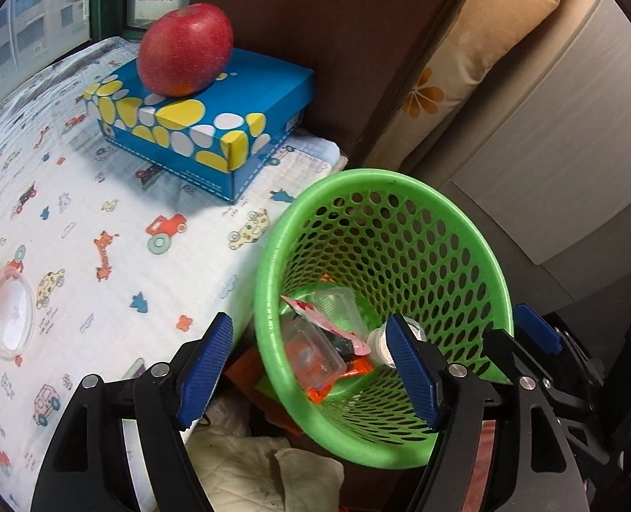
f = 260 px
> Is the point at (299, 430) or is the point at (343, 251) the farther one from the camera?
the point at (299, 430)
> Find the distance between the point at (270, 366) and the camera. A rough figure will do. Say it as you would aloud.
one hundred forty-seven millimetres
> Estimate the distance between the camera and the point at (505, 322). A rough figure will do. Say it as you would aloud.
two hundred twenty-eight millimetres
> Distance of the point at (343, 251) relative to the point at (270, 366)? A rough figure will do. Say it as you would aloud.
two hundred thirty millimetres
